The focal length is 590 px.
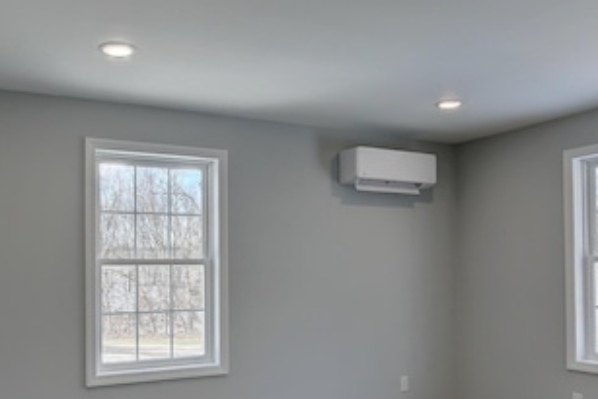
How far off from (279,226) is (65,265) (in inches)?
64.9

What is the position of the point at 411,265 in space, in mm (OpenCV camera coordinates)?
(971, 600, 5248)

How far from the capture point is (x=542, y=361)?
15.4ft

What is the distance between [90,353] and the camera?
3.64 m

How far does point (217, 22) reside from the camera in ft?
9.21

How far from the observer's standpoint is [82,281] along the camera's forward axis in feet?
12.2

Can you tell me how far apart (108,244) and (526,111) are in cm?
315

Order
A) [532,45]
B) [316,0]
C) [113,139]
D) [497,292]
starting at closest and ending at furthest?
[316,0], [532,45], [113,139], [497,292]

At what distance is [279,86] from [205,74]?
1.67ft

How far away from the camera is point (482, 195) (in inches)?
211

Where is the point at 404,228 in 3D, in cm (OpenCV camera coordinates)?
(90, 28, 525)

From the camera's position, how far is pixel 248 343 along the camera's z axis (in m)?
4.32

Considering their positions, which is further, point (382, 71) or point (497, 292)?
point (497, 292)

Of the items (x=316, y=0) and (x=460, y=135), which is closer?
(x=316, y=0)

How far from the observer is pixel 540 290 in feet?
15.6

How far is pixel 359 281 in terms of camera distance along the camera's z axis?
4.94 metres

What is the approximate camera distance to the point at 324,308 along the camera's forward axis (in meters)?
4.73

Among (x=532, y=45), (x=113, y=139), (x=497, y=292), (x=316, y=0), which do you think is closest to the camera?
(x=316, y=0)

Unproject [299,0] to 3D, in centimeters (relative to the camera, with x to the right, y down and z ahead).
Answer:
(-1, -83, 265)

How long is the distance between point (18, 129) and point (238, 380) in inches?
90.6

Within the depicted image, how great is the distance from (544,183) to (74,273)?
11.8ft

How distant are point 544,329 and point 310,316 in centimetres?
182

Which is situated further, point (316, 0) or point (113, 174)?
point (113, 174)
